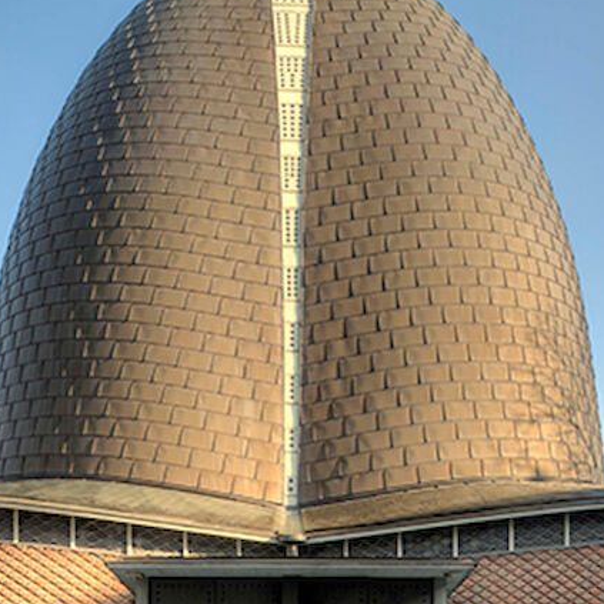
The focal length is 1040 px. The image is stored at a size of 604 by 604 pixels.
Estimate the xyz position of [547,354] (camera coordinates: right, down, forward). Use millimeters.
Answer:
(5454, 1177, 23156)

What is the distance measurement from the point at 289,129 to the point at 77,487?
9662mm

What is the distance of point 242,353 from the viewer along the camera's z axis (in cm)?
2169

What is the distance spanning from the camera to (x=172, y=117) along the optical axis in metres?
24.0

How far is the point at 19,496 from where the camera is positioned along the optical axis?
1731 cm

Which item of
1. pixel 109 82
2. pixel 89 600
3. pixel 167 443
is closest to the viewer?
pixel 89 600

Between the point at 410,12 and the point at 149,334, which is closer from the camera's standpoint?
the point at 149,334

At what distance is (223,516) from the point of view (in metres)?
18.3

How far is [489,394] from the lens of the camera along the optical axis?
21762mm

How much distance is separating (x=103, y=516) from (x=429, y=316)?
8374mm

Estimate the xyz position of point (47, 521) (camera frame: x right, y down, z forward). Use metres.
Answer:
(-4.28, 3.70, 17.25)

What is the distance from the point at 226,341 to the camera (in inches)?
855

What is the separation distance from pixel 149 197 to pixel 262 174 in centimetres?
256

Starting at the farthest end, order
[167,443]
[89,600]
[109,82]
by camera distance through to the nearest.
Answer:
1. [109,82]
2. [167,443]
3. [89,600]

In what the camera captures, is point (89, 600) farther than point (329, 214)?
No

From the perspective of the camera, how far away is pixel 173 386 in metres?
21.3

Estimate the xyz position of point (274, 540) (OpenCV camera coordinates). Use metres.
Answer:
(-0.47, 4.11, 17.76)

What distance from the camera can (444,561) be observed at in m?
13.4

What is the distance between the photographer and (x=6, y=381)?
2349 centimetres

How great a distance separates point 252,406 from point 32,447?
16.3ft

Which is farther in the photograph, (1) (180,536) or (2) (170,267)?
(2) (170,267)

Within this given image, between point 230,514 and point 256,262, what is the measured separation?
608cm

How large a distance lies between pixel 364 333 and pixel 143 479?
5467 millimetres
